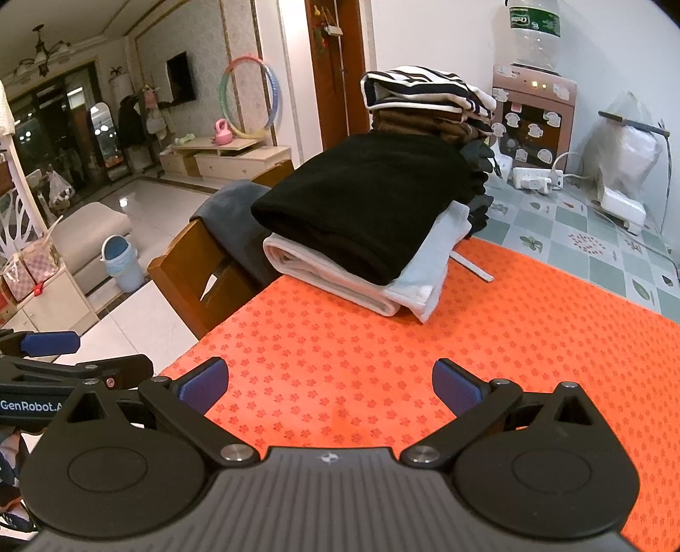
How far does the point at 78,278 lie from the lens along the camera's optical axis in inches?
66.05

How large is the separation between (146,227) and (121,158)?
2.372 meters

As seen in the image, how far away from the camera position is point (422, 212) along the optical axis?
418 millimetres

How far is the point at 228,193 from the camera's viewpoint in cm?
54.5

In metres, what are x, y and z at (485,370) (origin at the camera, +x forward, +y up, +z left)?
(0.358, -0.109, -0.197)

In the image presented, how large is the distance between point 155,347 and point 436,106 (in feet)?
5.275

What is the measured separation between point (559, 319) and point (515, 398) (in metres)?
0.446

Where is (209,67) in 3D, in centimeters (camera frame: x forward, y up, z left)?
(266.6, 238.2, 132.0)

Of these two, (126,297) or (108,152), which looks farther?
(108,152)

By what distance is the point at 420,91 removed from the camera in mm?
460

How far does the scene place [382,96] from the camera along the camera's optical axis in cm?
51.4

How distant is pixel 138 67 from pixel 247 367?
5.228 metres

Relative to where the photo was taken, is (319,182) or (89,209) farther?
(89,209)

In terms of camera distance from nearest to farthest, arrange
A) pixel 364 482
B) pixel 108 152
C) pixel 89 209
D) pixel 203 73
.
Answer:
pixel 364 482 → pixel 89 209 → pixel 203 73 → pixel 108 152

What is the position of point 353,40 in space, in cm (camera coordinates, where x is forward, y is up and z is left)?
(286.4, 284.0, -26.7)

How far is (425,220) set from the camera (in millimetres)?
417

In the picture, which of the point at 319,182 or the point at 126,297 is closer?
the point at 319,182

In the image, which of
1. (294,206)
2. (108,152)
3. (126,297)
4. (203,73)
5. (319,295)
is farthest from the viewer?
(108,152)

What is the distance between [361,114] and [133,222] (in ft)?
9.565

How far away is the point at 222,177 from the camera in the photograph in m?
3.132

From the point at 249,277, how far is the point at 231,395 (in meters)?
0.270

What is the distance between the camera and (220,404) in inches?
14.25

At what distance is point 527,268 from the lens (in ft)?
1.625
